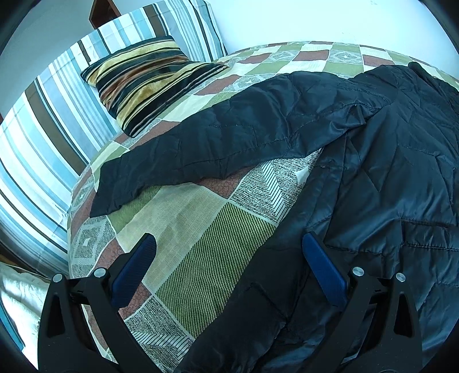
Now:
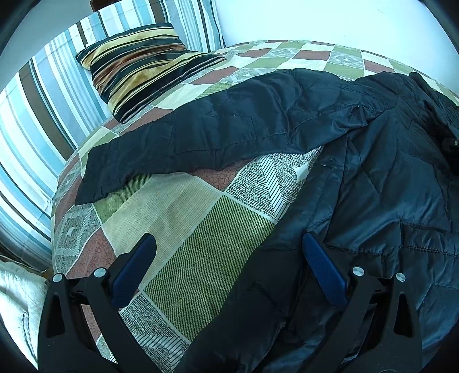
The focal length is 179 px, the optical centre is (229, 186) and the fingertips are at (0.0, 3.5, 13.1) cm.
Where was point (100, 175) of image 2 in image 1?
[112, 189]
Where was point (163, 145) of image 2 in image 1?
[171, 158]
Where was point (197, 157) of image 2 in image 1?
[203, 167]
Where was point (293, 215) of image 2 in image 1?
[293, 216]
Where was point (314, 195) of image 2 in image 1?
[313, 196]
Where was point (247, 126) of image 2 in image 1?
[248, 134]
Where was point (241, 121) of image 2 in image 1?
[242, 130]
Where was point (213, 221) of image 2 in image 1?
[219, 227]
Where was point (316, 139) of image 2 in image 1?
[316, 141]
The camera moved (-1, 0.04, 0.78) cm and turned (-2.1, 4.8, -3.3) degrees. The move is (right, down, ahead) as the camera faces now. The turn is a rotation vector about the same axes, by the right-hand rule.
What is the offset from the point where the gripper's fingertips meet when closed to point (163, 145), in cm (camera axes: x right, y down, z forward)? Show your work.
Match in image 1: (171, 158)
Lens distortion: small
With the camera's turn undone = (171, 158) rotated by (2.1, -4.8, 3.3) degrees = (155, 146)
Disparity in x = 155 - 163 = -8 px, too small to triangulate
Estimated depth ≈ 19.2 cm
Right of the camera ≈ -7.5 cm
Down from the camera ≈ -4.7 cm
From the fingertips = (right, down, depth) - fingertips = (-7.5, -4.7, 19.2) - (0.0, 3.5, 13.1) = (-7.5, -8.2, 6.1) cm
Is that point where the fingertips would close? no
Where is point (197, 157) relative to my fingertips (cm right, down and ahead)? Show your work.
Match in image 1: (203, 167)
Lens distortion: small
With the camera's turn undone = (203, 167) rotated by (2.1, -4.8, 3.3) degrees = (189, 158)
Disparity in x = 189 - 197 = -8 px, too small to triangulate
Estimated depth ≈ 16.9 cm
Right of the camera ≈ -3.0 cm
Down from the camera ≈ -2.9 cm
From the fingertips = (right, down, depth) - fingertips = (-3.0, -2.9, 16.9) - (0.0, 3.5, 13.1) = (-3.0, -6.4, 3.8) cm
Is that point where the fingertips would close? no
